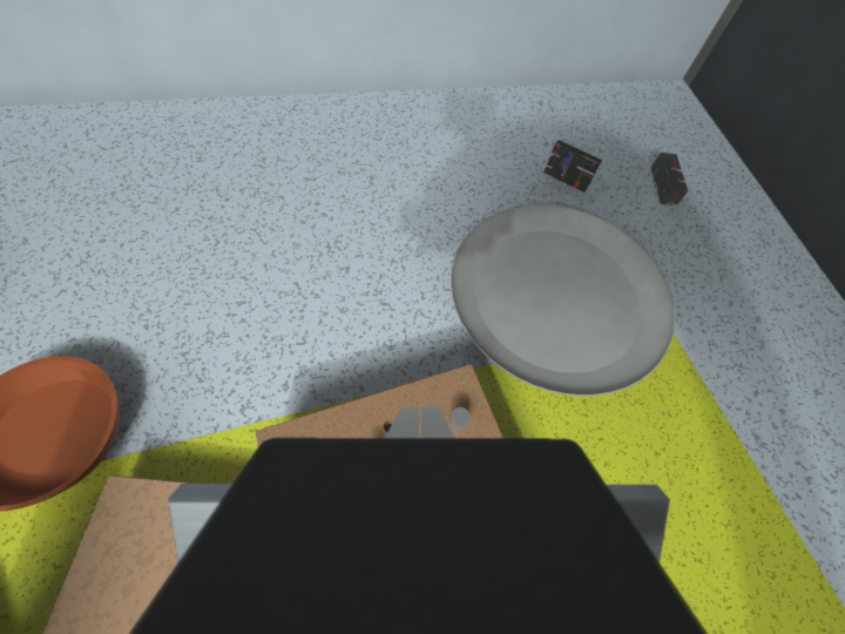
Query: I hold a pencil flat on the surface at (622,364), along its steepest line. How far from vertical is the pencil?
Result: 72 deg
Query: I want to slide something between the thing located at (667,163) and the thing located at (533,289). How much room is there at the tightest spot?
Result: 9 centimeters
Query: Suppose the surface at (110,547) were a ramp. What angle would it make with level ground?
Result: 0 deg
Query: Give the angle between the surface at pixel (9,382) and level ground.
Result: 68 deg
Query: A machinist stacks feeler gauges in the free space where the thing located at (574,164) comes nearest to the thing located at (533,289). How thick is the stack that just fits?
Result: 5 centimeters
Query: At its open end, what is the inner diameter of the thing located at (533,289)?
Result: 21 centimeters
